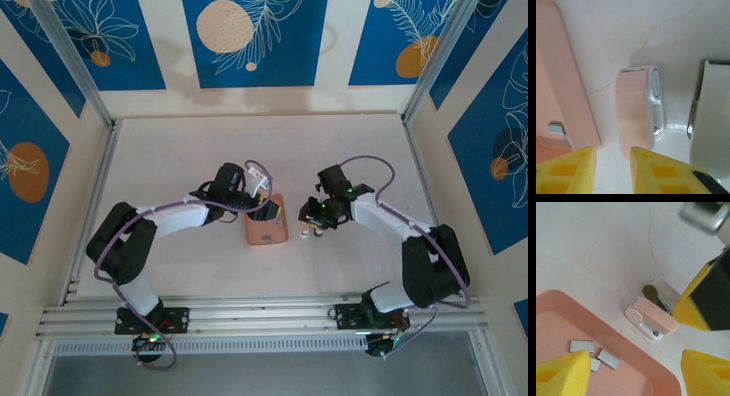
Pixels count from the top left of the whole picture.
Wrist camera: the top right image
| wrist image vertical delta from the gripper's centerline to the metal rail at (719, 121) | up by 0.025 meters |
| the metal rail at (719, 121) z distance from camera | 0.080 meters |
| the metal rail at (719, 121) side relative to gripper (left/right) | right |
